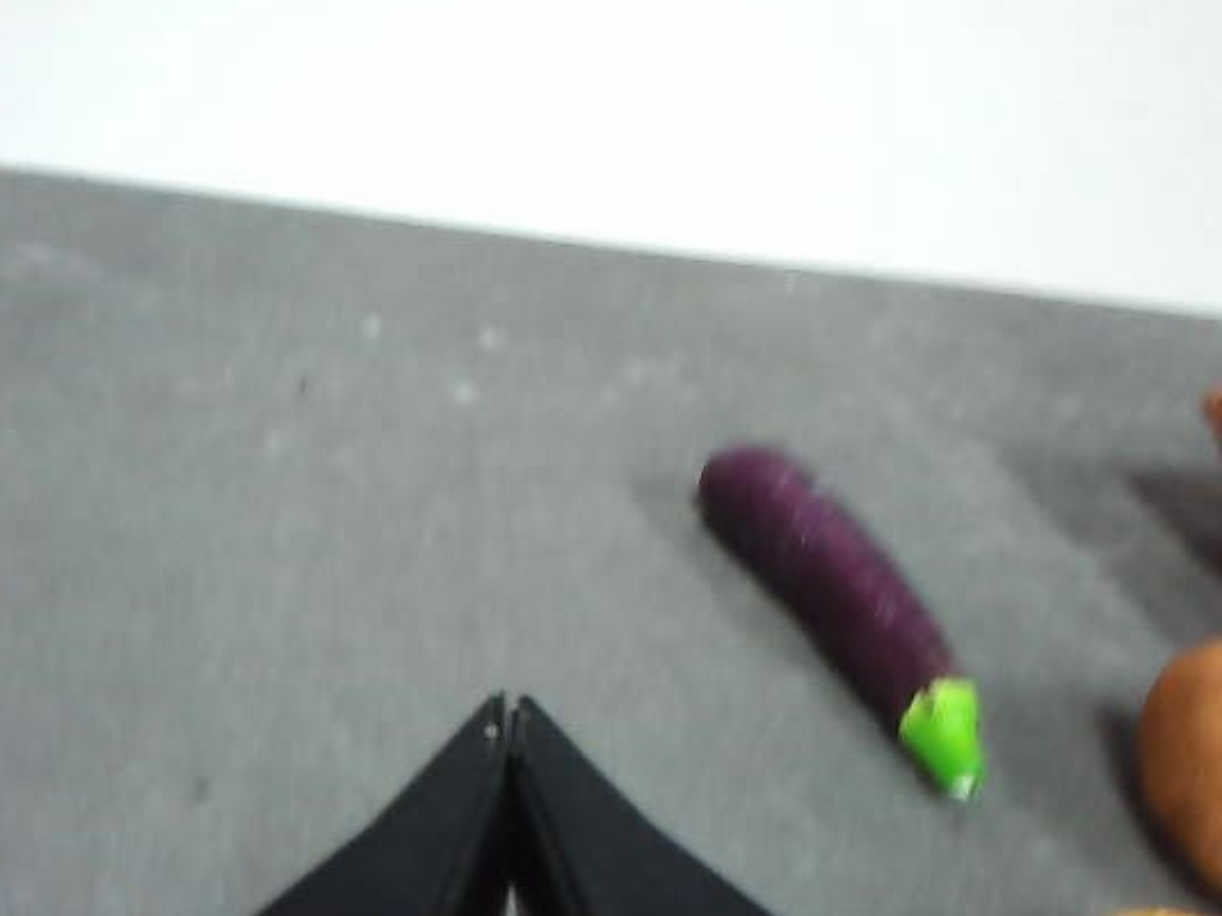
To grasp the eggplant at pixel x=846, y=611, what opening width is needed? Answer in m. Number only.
0.041
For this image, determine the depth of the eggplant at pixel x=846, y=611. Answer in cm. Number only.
35.7
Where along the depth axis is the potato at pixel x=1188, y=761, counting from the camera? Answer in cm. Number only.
30.1
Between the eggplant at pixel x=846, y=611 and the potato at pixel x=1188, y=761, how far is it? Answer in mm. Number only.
105
